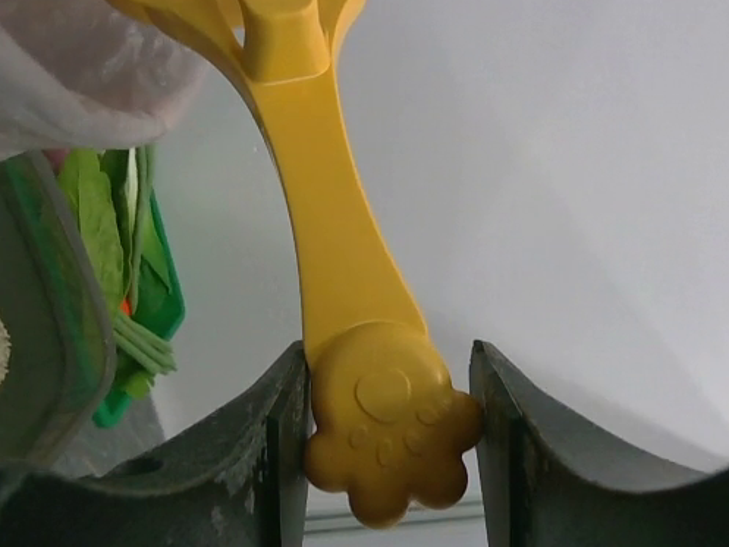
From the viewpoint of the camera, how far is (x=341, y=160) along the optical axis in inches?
5.41

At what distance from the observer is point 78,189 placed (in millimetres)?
469

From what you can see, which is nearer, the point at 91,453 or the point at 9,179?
the point at 9,179

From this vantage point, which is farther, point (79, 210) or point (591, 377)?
point (591, 377)

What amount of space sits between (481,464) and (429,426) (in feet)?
0.073

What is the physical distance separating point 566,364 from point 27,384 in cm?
64.3

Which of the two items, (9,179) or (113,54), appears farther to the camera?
(9,179)

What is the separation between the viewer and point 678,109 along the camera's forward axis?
64.8 centimetres

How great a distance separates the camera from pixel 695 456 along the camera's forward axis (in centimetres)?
85.6

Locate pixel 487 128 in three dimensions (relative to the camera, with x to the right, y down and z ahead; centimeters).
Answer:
(14.5, -17.0, 66.7)

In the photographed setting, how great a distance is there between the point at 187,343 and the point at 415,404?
725 millimetres

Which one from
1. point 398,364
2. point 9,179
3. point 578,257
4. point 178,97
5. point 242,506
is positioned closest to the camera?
point 242,506

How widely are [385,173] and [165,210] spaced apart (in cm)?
27.4

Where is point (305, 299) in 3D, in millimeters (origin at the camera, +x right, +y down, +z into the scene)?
(-13, 6, 130)

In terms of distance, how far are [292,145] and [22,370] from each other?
1.471 feet

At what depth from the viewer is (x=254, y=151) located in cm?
69.3

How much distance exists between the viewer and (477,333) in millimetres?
776

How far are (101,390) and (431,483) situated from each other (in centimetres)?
40.9

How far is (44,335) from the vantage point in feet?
1.556

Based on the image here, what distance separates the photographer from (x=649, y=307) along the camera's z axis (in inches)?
29.64

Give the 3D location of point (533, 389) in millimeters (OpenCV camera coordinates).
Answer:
(32, 22, 107)

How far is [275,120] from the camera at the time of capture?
140 millimetres

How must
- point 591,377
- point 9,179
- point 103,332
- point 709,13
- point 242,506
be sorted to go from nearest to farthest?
point 242,506 < point 9,179 < point 103,332 < point 709,13 < point 591,377
